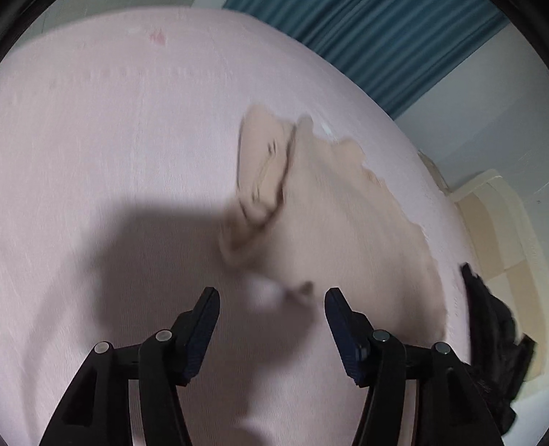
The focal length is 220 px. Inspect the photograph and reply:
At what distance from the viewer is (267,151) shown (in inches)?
8.86

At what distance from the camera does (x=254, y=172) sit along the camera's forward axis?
203 mm

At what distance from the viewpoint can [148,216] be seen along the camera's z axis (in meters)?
0.137

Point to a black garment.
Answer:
(494, 332)

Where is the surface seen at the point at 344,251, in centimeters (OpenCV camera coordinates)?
(7.0, 2.8, 21.5)

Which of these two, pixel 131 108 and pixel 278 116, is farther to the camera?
pixel 278 116

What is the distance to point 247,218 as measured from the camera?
0.589 ft

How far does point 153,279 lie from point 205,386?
72mm

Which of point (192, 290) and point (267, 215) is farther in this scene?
point (267, 215)

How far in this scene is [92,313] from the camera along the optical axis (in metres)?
0.088

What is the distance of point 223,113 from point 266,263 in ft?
0.603

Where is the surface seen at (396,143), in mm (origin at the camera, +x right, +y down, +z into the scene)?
(535, -356, 842)

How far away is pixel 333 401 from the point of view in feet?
0.450

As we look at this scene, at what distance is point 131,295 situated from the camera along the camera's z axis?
10.7 cm

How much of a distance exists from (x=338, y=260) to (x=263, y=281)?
82 millimetres

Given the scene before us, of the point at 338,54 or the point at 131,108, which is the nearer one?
the point at 131,108

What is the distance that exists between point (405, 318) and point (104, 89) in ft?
1.443

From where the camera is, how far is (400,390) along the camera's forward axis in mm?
41
